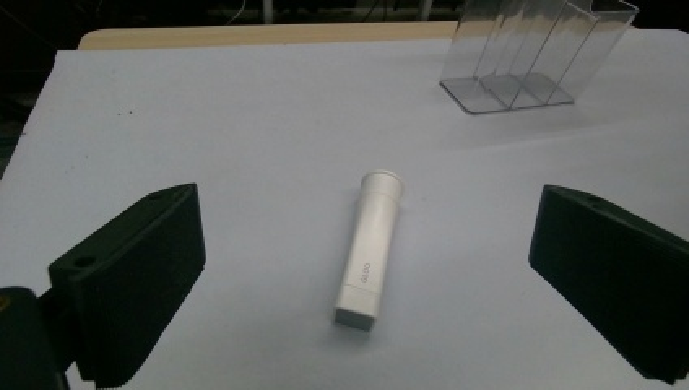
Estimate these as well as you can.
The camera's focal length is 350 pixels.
Q: The spot at (254, 124) is how far from the camera in centimeters?
A: 26.3 centimetres
Q: Which is closer to where the photo was taken from, the spot at (21, 142) or the white plastic tube @ (369, 244)?
A: the white plastic tube @ (369, 244)
Q: What's the straight distance from the white plastic tube @ (369, 244) over to the spot at (397, 31) in centimeters?
A: 37.1 centimetres
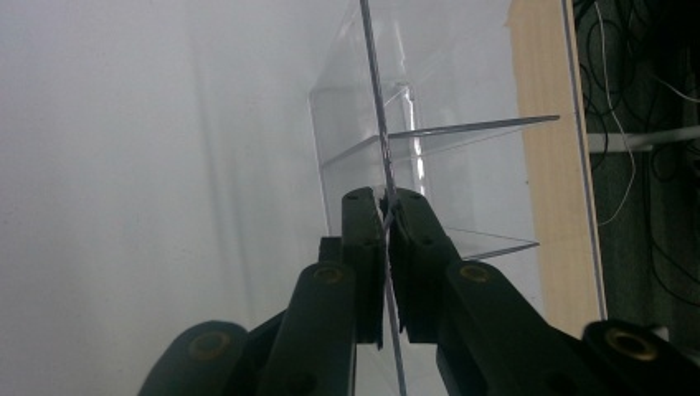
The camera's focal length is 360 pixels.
Q: The spot at (616, 20) is how far from the camera in centimeters?
A: 132.9 centimetres
Q: Which is closer to where the photo was taken from, the spot at (248, 116) or the spot at (400, 129)?
A: the spot at (248, 116)
Q: What's the straight distance from the spot at (45, 136) over to the spot at (248, 116) in centimeters?
A: 8.0 centimetres
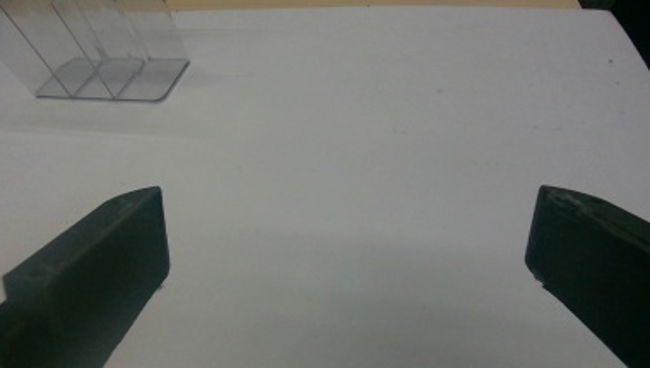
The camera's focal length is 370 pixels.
Q: The spot at (618, 180) is how far from the camera in centimeters?
A: 21.3 centimetres
Q: Which is closer to where the photo was taken from, the spot at (377, 45) or the organiser @ (77, 36)?
A: the organiser @ (77, 36)
Q: What's the straight distance from the organiser @ (77, 36) over to the spot at (228, 363) in centimeters?
A: 24.3 centimetres
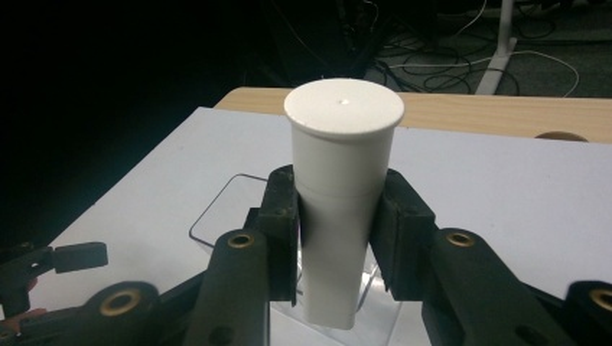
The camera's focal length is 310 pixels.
Q: The organiser @ (231, 209) is how far from the camera in centimeters?
A: 23.9 centimetres
Q: Which is closer to where the photo was taken from, the spot at (234, 150) or the spot at (416, 20)?
A: the spot at (234, 150)
Q: What's the straight distance from the spot at (303, 51) over to the organiser @ (231, 209) in centimeters?
A: 135.0 centimetres
